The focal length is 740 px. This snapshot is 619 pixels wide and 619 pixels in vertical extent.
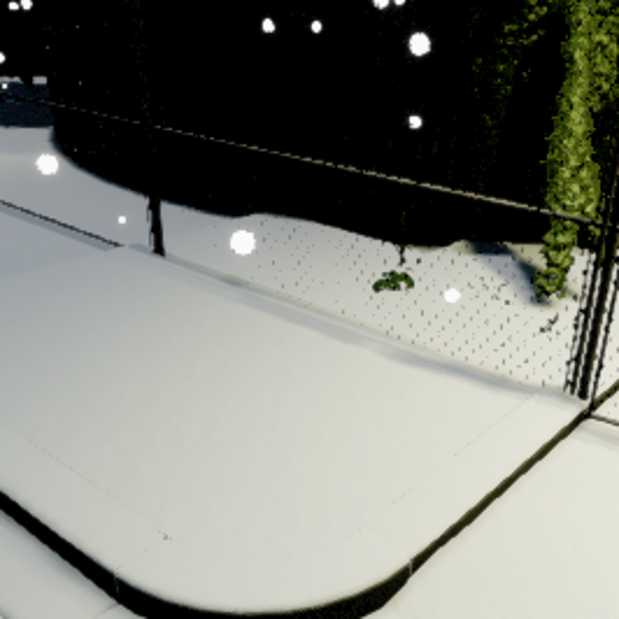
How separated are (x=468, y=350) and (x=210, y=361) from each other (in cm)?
211

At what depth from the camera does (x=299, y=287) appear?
24.4ft

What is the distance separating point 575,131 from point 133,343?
4.57 meters

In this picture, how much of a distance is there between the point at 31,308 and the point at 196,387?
219cm

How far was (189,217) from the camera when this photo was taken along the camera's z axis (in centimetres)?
1019

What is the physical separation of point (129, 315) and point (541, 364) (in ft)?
11.7

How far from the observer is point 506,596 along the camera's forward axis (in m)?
3.66

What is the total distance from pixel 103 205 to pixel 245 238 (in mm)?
6769

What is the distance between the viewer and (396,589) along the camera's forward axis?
3748 mm

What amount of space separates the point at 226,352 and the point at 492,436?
2.28 m

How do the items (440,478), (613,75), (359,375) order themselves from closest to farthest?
(440,478) → (359,375) → (613,75)

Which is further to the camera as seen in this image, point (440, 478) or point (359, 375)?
point (359, 375)

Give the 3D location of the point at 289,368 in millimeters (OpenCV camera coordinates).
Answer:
(-132, 488, 5789)

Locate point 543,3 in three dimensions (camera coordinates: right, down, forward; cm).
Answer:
(246, -312, 790)

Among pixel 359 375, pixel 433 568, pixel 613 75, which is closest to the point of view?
pixel 433 568

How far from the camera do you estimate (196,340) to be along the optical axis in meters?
6.25

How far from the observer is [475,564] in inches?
154

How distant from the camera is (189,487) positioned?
4.34 metres

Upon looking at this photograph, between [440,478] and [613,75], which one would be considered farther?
[613,75]

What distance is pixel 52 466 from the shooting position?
4502 mm

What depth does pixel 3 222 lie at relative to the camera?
32.4ft

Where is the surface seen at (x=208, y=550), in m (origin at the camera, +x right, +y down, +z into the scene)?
(-0.52, 1.27, 3.84)

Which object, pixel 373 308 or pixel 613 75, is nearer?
pixel 373 308
